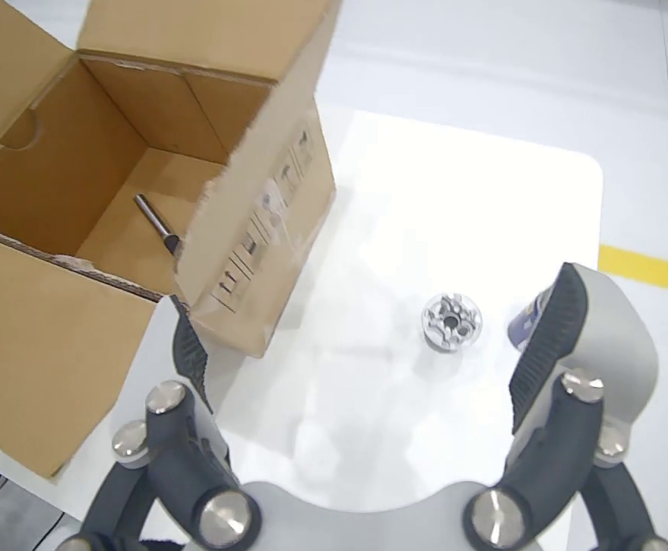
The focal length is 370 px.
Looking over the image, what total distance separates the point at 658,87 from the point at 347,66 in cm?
127.3

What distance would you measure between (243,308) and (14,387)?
0.161 m

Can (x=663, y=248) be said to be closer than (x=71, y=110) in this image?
No

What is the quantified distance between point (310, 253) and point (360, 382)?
0.545 ft

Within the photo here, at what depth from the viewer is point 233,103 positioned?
0.397m

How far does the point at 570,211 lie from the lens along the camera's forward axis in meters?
0.430

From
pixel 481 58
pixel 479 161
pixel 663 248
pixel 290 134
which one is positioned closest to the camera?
pixel 290 134

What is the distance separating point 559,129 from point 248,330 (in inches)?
53.78

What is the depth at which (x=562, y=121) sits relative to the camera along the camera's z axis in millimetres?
1232

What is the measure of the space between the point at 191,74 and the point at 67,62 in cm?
16.5

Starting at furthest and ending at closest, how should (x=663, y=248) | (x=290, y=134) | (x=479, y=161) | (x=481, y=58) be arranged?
(x=481, y=58), (x=663, y=248), (x=479, y=161), (x=290, y=134)

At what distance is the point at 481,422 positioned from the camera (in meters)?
0.365

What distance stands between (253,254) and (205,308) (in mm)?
66

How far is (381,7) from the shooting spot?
1.619m

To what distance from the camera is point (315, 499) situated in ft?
1.212

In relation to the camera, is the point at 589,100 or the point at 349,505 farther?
the point at 589,100

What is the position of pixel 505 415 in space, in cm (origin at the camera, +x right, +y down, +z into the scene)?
(17.2, 14.7, 36.4)

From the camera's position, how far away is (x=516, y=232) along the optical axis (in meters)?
0.432

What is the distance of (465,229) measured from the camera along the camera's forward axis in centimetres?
44.5

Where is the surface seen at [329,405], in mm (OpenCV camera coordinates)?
(-6, 140, 398)

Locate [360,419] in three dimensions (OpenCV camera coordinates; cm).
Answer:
(2.6, 15.2, 38.8)

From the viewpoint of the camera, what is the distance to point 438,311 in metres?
0.371

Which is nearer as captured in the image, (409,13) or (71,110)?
(71,110)
